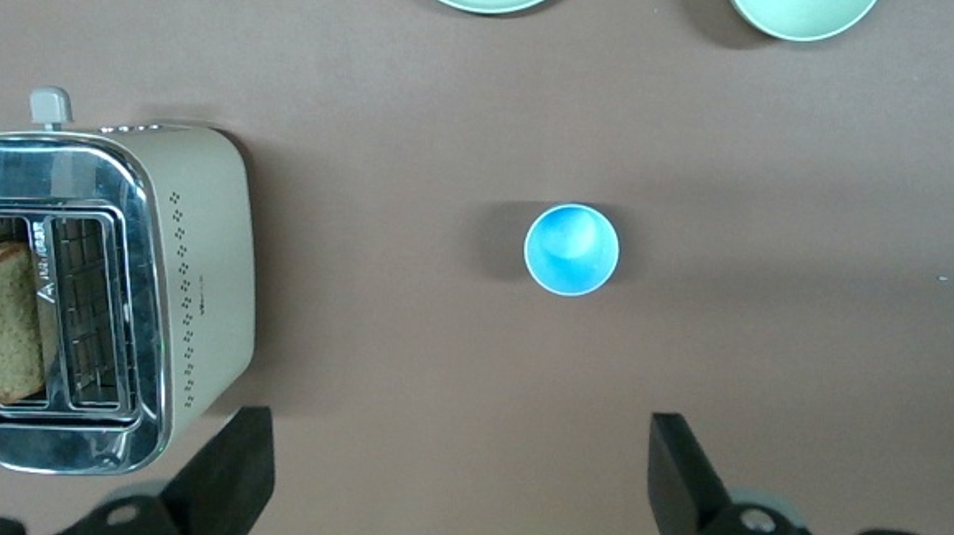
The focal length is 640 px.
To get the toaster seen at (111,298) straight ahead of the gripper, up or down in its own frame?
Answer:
It's down in the gripper's frame.
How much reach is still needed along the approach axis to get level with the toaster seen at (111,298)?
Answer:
Looks like 27.8 centimetres.
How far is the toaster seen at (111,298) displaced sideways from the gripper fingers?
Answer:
Best guess: 26.5 centimetres left.
